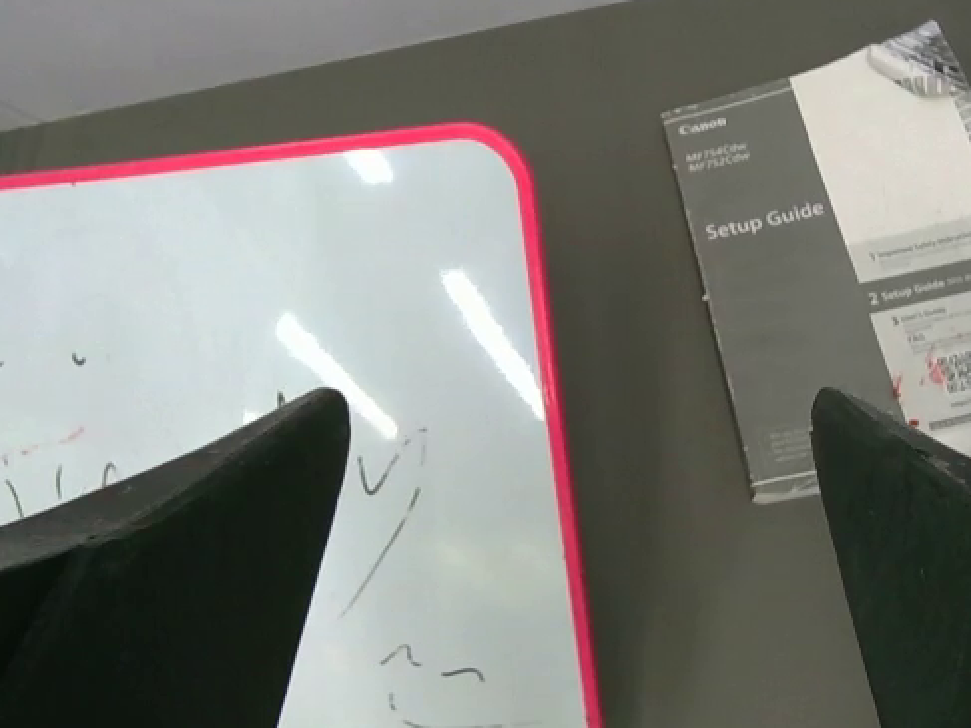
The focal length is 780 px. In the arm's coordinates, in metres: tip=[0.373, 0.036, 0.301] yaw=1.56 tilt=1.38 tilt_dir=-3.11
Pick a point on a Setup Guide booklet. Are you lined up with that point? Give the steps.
Setup Guide booklet: pixel (878, 254)
Spot straight below the gripper: (688, 605)
Gap right in the picture: about 0.119 m
Gap up in the picture: about 0.184 m
Picture right, in the arm's axes = (cos(yaw), sin(yaw)) = (cos(1.56), sin(1.56)) = (0.011, 1.000)
Picture up, in the arm's axes = (-sin(yaw), cos(yaw)) = (-1.000, 0.011)
Move = gap right * picture right + gap up * picture up = 0.119 * (0.011, 1.000) + 0.184 * (-1.000, 0.011) = (-0.183, 0.121) m
Goal = tip + move = (0.373, 0.036) + (-0.183, 0.121) = (0.190, 0.157) m
Length of the move = sqrt((-0.183)^2 + 0.121^2) = 0.219 m
Lined up (within 0.02 m)? 0.219 >= 0.02, so no
